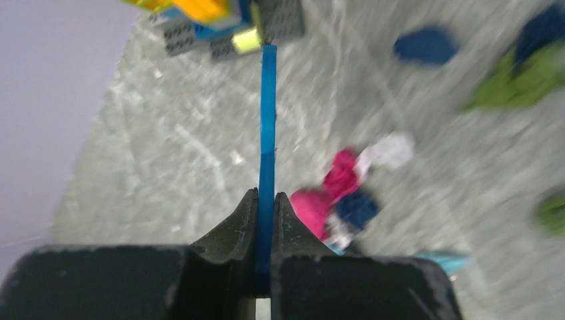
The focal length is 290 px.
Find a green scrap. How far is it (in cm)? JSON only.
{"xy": [512, 90], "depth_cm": 25.5}
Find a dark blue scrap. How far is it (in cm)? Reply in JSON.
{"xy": [426, 46], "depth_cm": 26.9}
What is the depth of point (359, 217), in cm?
32.8
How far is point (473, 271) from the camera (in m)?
0.299
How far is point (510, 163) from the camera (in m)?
0.273
